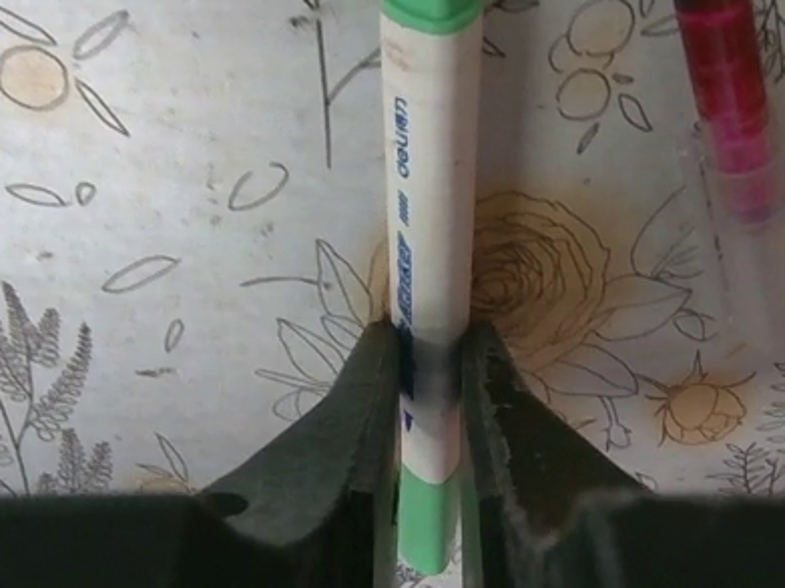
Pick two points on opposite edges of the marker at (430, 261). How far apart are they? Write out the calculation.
Physical span ~ 1.2 cm
Endpoints: (390, 259), (470, 263)
Span in the image = sqrt((470 - 390)**2 + (263 - 259)**2) = 80 px
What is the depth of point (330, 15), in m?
0.114
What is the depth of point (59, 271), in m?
0.133
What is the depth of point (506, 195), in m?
0.135
